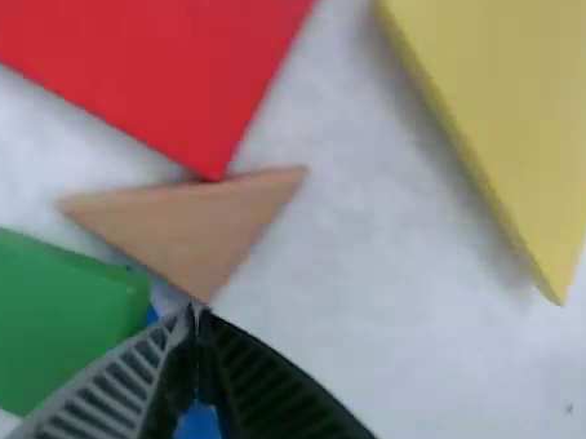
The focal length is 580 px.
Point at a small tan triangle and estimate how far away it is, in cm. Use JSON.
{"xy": [183, 227], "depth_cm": 11.5}
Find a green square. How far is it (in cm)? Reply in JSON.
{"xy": [40, 316], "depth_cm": 11.9}
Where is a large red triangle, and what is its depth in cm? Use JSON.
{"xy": [140, 30], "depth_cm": 10.7}
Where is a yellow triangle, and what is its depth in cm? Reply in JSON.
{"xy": [520, 81], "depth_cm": 10.7}
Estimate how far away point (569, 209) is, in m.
0.114
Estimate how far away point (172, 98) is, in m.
0.110
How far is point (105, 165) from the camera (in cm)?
12.1
